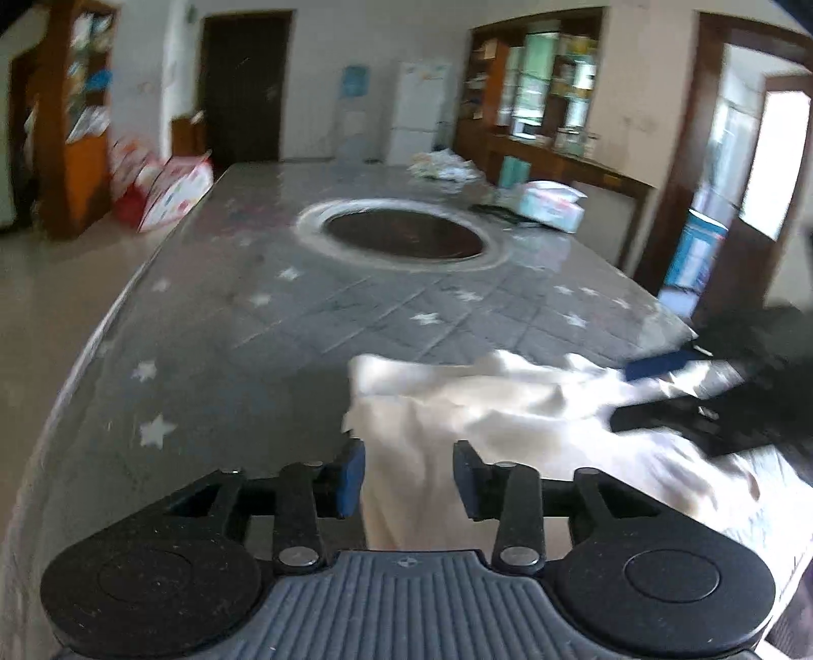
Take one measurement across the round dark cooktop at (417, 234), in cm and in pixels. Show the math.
Physical span ≈ 22.8 cm
Edge pixels: (324, 225), (483, 241)
Apparent span = √((483 - 324)² + (241 - 225)²) = 160 px
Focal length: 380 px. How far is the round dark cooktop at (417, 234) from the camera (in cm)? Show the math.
Depth = focal length · physical span / apparent span = 380 · 22.8 / 160 = 54.1 cm
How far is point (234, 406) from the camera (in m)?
0.215
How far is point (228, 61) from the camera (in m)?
2.847
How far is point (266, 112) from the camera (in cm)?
337.3
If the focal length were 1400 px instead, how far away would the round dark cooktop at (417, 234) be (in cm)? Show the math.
Depth = focal length · physical span / apparent span = 1400 · 22.8 / 160 = 199.5 cm
